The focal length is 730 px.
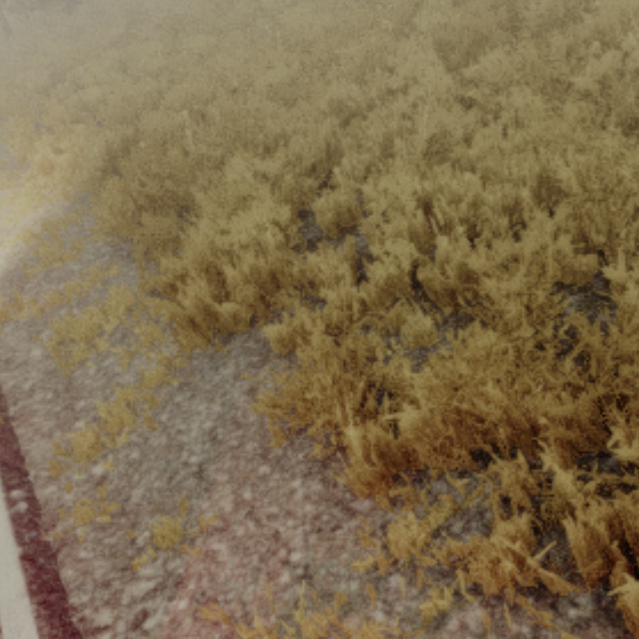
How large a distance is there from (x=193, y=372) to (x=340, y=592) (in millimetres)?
2103

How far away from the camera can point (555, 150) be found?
5.12 metres

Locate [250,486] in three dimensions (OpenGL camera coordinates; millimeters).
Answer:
(-395, -883, -4014)

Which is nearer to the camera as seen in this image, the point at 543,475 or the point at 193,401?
the point at 543,475

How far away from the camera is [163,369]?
16.4 ft

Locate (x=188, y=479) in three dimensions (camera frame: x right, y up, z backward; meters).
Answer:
(-0.76, -0.90, -4.20)

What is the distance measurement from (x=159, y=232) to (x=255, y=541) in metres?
3.35

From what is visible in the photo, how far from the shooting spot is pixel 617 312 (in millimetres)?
3829

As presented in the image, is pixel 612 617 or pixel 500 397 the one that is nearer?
pixel 612 617

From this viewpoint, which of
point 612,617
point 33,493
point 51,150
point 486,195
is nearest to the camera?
point 612,617

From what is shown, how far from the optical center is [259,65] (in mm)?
8489

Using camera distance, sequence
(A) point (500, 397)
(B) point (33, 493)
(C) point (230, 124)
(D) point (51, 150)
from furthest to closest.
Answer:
1. (D) point (51, 150)
2. (C) point (230, 124)
3. (B) point (33, 493)
4. (A) point (500, 397)

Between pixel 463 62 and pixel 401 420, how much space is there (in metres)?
4.54

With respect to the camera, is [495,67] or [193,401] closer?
[193,401]

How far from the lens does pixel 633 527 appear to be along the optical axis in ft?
9.76

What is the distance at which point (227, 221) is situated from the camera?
568 centimetres

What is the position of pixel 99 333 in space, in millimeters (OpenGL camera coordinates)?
(-1820, -109, -5833)

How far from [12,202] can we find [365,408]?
7293mm

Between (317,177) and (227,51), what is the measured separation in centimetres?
453

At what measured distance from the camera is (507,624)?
3.08 metres

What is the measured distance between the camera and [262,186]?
569cm

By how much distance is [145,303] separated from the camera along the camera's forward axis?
19.0 feet

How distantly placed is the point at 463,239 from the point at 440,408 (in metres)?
1.29
